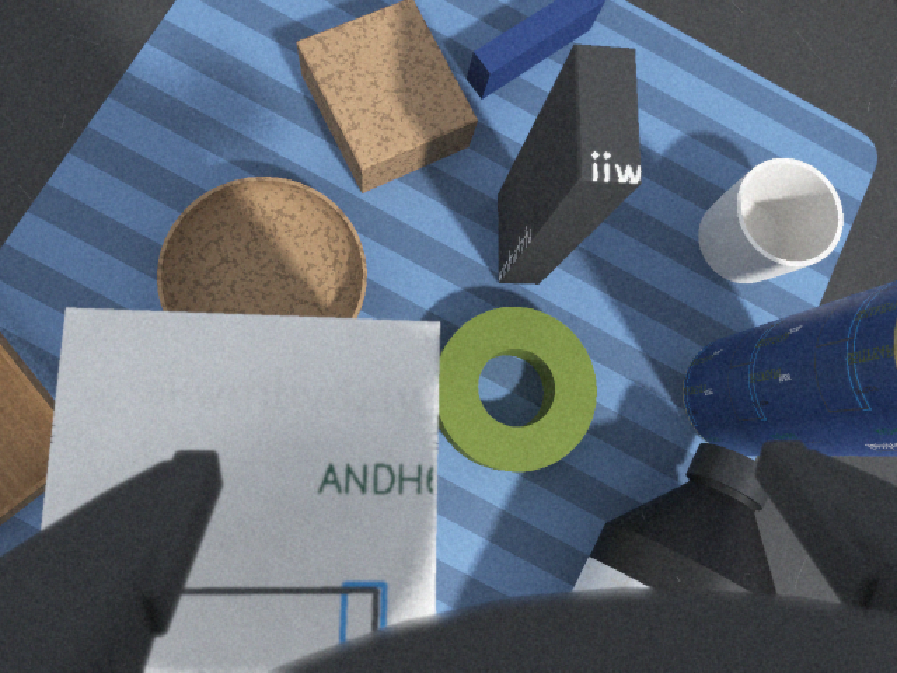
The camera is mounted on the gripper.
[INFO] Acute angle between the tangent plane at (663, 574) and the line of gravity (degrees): 54
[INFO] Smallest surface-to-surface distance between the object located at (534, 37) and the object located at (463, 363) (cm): 10.3
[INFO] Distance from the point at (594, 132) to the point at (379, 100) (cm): 12.3
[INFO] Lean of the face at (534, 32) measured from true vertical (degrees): 90
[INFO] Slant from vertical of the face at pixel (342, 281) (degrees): 58
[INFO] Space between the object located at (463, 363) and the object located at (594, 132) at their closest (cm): 1.5
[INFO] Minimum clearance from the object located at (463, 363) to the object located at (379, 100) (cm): 7.3
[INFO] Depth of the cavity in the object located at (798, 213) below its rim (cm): 3.7
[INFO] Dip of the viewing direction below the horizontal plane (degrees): 78
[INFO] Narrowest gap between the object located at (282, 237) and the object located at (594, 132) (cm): 5.8
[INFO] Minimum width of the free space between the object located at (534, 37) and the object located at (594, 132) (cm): 4.7
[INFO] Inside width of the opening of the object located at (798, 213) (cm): 4.3
